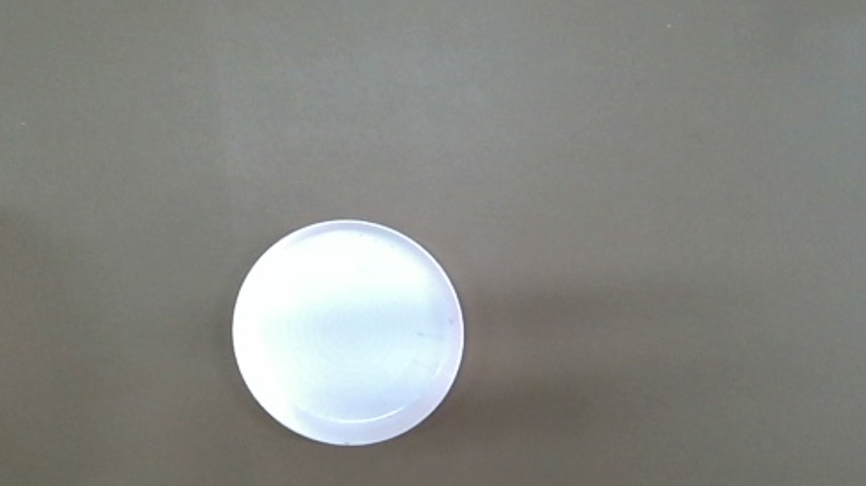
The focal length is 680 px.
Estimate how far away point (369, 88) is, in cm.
52.5
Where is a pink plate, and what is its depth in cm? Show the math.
Pixel: (346, 334)
Endpoints: (232, 332), (464, 332)
Size in pixels = 464 - 232 = 232 px
Physical size ~ 18.7 cm
Distance = focal length * physical size / size in pixels = 680 * 18.7 / 232 = 54.8 cm
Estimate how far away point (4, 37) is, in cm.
52.1
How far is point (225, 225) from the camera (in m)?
0.547
